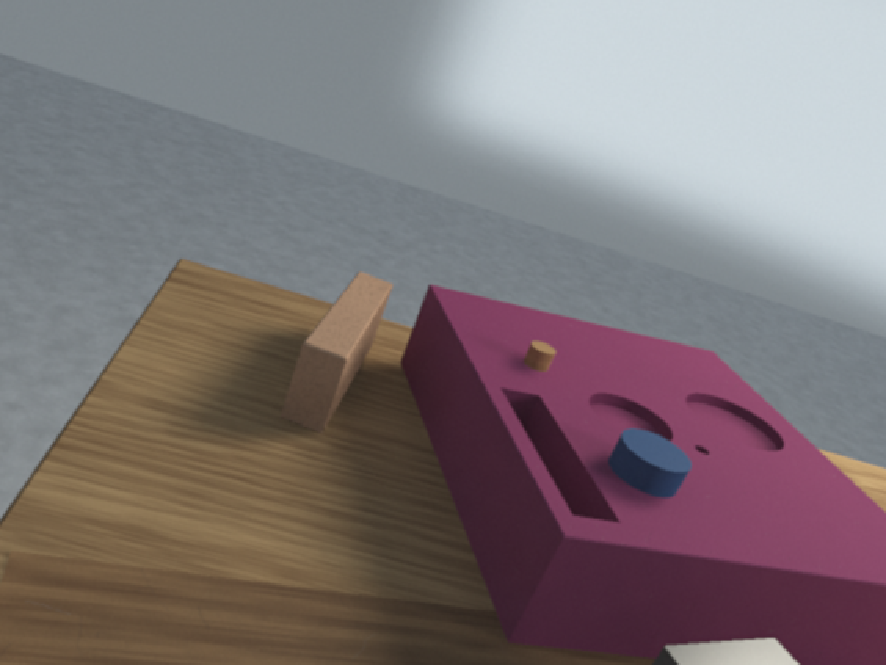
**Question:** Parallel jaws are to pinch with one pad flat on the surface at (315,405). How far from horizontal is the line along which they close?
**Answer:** about 0 degrees

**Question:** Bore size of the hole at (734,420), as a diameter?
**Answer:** about 1.8in

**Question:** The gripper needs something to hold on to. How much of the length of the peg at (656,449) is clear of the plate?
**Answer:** about 0.5in

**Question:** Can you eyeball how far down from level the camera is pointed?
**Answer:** about 22 degrees

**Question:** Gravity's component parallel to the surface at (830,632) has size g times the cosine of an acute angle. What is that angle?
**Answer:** about 0 degrees

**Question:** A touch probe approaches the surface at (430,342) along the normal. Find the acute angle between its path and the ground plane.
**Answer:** about 0 degrees

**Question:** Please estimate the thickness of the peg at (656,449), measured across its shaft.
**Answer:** about 1.0in

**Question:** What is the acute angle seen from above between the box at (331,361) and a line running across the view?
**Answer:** about 82 degrees

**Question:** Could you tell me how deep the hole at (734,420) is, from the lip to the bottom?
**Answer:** about 0.2in

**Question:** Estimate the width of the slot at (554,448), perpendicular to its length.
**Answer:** about 0.7in

